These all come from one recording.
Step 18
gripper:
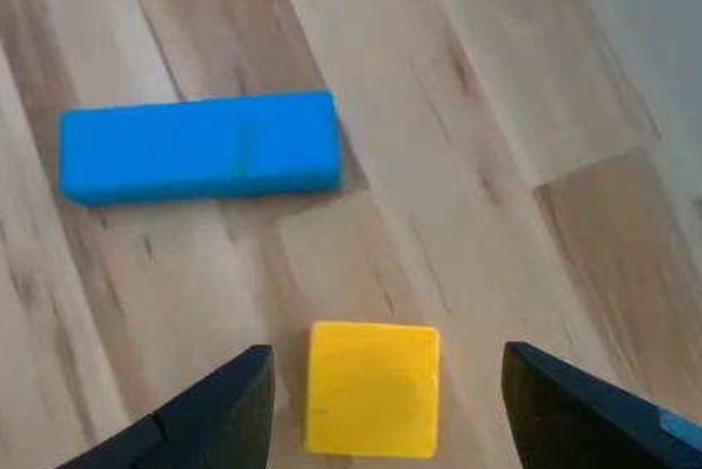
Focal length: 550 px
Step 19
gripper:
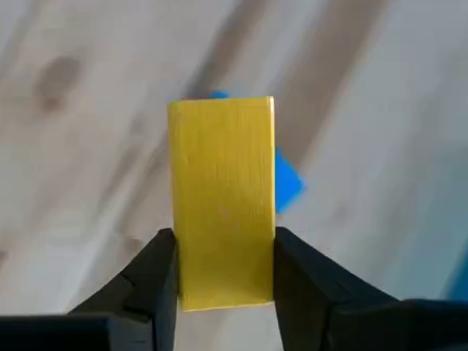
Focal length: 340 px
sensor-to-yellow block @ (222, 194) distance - 9.3 cm
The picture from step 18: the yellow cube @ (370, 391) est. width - 3.4 cm
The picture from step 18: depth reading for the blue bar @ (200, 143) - 15.1 cm
